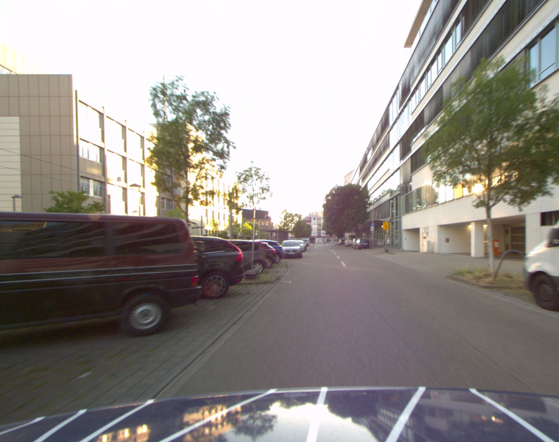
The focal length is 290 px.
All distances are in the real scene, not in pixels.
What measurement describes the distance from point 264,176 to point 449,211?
13928 millimetres

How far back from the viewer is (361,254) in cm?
2559

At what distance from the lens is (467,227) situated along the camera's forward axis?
21724mm

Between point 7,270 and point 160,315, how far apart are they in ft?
6.31

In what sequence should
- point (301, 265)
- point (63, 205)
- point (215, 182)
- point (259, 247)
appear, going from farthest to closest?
point (63, 205) > point (301, 265) > point (259, 247) > point (215, 182)

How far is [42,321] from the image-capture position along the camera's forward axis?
14.4 ft

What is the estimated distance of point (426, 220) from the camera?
24861 mm

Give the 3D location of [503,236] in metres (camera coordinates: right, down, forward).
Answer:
(18.49, 1.22, 21.15)

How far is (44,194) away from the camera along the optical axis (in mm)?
39901

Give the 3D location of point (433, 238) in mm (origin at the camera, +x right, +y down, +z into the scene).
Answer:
(13298, 1405, 22914)

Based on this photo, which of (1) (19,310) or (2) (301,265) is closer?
(1) (19,310)

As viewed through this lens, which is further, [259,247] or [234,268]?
[259,247]

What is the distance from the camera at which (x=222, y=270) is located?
792cm

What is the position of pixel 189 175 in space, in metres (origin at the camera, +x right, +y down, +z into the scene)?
(-3.24, -1.67, 11.84)

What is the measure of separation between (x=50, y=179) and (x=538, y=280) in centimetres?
4760

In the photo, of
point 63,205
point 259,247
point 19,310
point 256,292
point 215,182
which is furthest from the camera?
point 63,205

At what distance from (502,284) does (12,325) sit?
33.2 feet

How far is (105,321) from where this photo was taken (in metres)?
4.69

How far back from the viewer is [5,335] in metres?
4.26

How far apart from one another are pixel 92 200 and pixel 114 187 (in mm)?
4869

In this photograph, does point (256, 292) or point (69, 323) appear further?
point (256, 292)

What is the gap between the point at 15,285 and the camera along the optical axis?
4325mm

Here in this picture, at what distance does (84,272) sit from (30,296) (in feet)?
2.02
